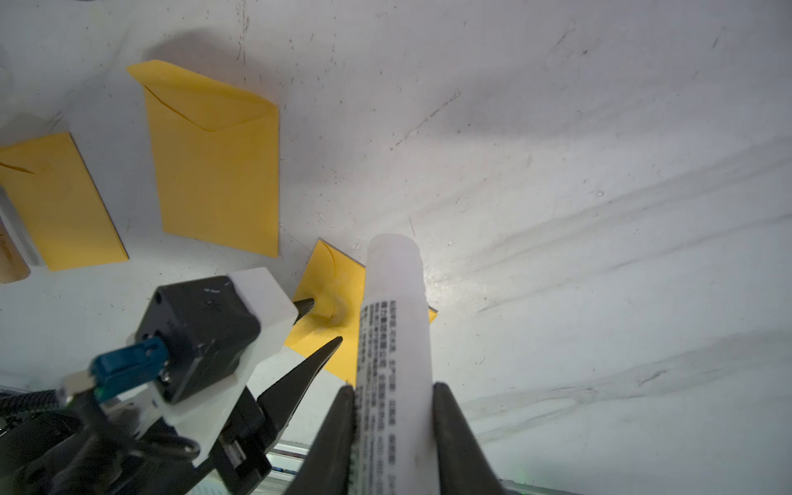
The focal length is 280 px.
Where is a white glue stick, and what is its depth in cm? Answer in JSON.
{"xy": [394, 451], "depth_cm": 6.8}
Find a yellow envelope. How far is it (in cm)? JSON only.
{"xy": [213, 126], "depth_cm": 20.8}
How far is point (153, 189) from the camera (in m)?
0.236
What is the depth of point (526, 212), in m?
0.189
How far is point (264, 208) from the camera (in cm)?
22.3
